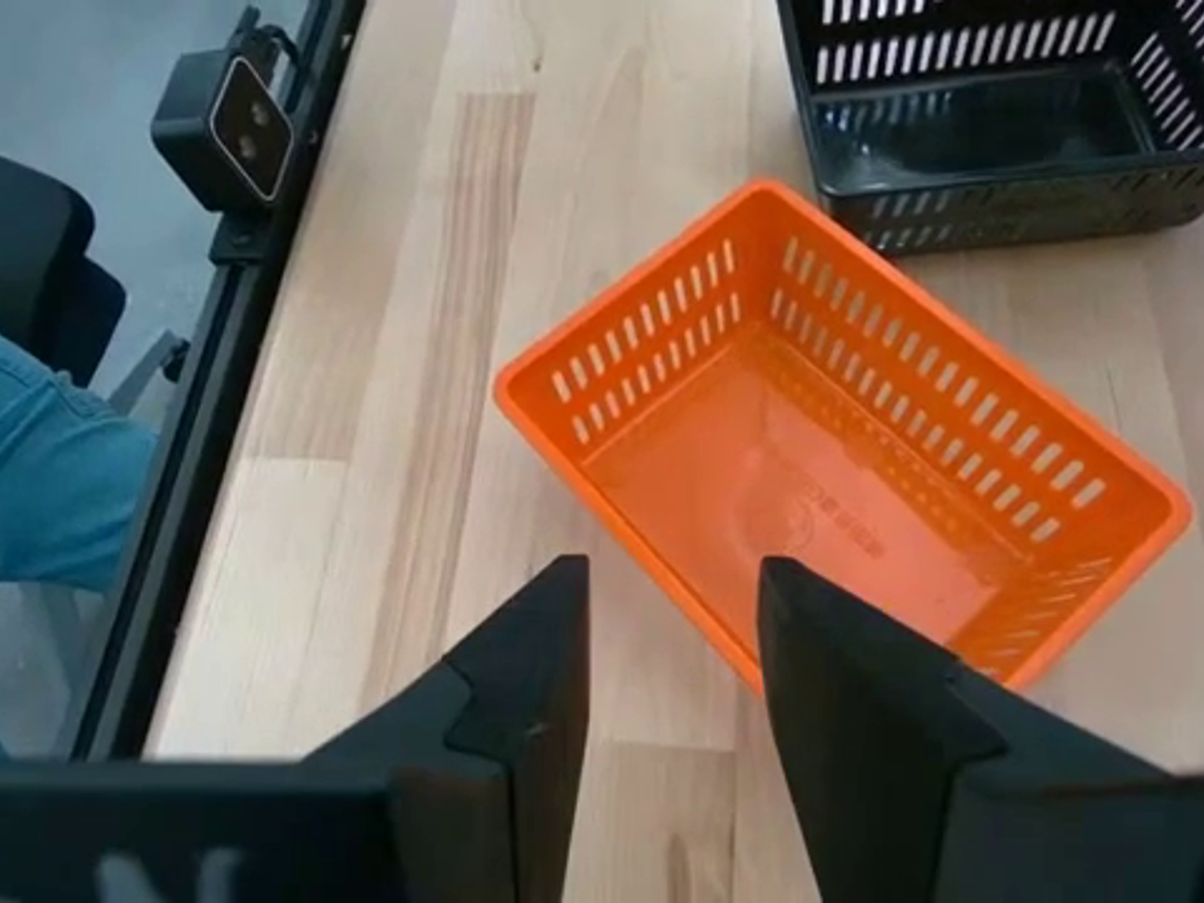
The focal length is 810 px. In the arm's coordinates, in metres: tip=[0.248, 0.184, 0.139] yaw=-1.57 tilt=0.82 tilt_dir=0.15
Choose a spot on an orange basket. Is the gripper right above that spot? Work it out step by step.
Orange basket: pixel (854, 477)
Spot straight below the gripper: (709, 729)
Error right in the image ≈ 0.052 m
Error up in the image ≈ 0.079 m
Image right, in the arm's axes = (cos(yaw), sin(yaw)) = (cos(-1.57), sin(-1.57)) = (0.001, -1.000)
Image up, in the arm's axes = (-sin(yaw), cos(yaw)) = (1.000, 0.001)
Move = error right × image right + error up × image up = 0.052 × (0.001, -1.000) + 0.079 × (1.000, 0.001) = (0.079, -0.052) m
Goal = tip + move = (0.248, 0.184) + (0.079, -0.052) = (0.327, 0.132) m
Length of the move = √(0.079² + (-0.052)²) = 0.095 m
Lined up (within 0.02 m)? 0.095 ≥ 0.02, so no
